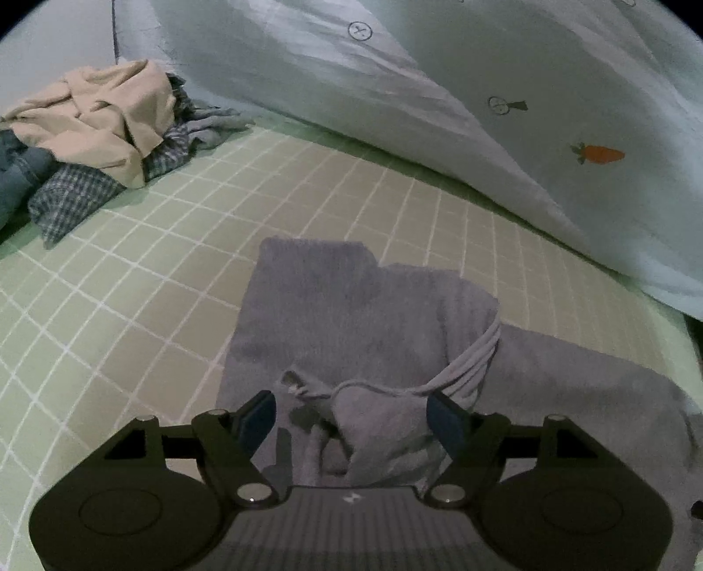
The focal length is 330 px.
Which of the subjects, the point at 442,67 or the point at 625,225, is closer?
the point at 442,67

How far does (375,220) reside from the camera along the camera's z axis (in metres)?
0.322

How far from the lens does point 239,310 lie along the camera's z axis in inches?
8.84

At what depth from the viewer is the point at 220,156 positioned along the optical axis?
0.349 metres

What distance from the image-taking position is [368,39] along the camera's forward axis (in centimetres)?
27.6

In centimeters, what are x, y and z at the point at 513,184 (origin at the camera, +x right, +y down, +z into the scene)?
(20.7, -17.1, 36.3)

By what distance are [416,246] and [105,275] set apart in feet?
0.943

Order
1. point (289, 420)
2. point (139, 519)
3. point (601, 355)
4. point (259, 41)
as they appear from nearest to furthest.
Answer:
1. point (139, 519)
2. point (289, 420)
3. point (601, 355)
4. point (259, 41)

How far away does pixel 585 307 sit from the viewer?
327mm

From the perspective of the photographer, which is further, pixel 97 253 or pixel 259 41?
pixel 259 41

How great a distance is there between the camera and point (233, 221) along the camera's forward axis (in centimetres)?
28.0

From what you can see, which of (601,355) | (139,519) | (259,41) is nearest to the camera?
(139,519)

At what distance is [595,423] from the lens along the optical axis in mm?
214

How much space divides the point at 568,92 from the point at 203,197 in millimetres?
417

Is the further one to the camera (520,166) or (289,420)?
(520,166)

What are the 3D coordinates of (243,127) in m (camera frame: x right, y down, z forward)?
(-0.158, -0.274, 0.399)

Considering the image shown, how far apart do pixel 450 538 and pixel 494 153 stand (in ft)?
1.355

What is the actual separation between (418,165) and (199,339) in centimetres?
37.2

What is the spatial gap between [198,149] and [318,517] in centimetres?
43.1

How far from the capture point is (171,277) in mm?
230

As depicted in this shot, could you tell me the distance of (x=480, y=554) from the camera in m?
0.041

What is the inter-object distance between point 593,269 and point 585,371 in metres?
0.245

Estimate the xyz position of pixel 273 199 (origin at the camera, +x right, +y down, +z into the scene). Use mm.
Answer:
(-80, -120, 312)
